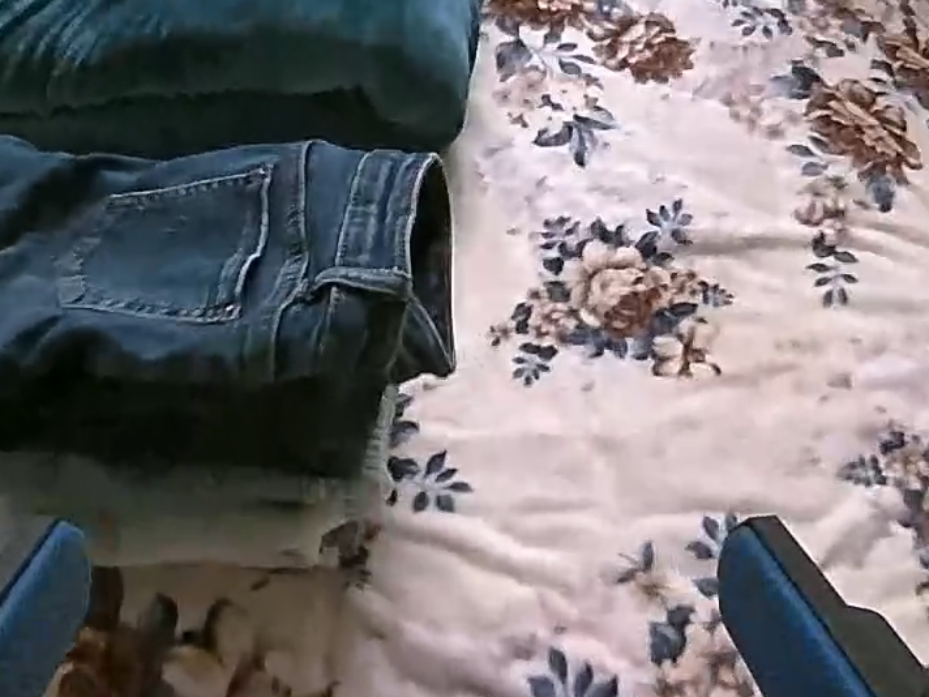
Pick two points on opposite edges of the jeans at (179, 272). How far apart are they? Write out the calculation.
Actual span ≈ 18.5 cm
Endpoints: (166, 462), (187, 158)
Apparent span = √((187 − 166)² + (462 − 158)²) = 305 px
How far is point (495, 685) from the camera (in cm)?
50.2
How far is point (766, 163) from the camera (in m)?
0.79
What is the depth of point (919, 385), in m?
0.63
